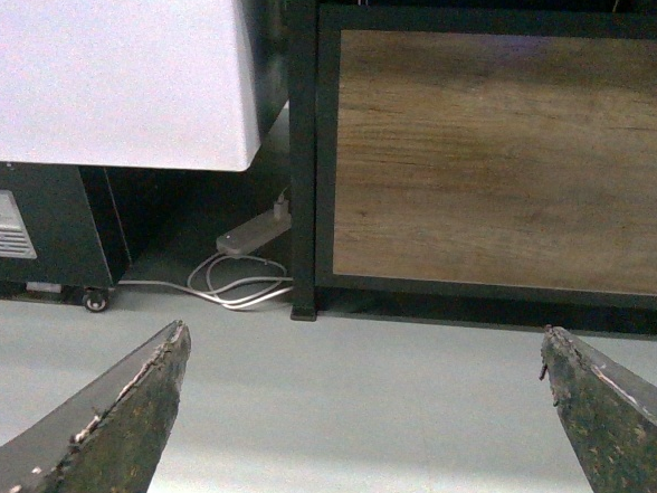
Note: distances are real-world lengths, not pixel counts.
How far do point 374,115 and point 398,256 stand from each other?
0.826 ft

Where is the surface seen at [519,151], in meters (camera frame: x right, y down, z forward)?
(0.283, -0.141, 0.660)

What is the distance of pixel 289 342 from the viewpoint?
0.840 metres

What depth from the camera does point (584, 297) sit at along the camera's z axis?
0.787 metres

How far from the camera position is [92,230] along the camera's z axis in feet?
2.645

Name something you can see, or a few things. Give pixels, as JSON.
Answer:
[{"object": "floor", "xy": [337, 409]}]

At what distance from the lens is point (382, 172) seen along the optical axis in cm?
70.3

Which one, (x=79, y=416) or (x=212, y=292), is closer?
(x=79, y=416)

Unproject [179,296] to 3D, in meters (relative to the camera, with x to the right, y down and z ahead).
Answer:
(-0.313, 0.105, 0.932)

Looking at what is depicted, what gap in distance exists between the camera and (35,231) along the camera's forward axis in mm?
812

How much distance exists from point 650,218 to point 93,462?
835 millimetres

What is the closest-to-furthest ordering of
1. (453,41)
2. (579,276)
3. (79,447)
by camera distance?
(79,447) < (453,41) < (579,276)

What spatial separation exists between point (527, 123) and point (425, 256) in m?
0.267

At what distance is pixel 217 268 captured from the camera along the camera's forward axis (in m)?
0.971

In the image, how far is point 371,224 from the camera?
2.487ft

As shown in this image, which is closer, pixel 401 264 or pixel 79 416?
pixel 79 416

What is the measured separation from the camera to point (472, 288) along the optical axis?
79.6 centimetres

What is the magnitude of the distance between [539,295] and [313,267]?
406mm
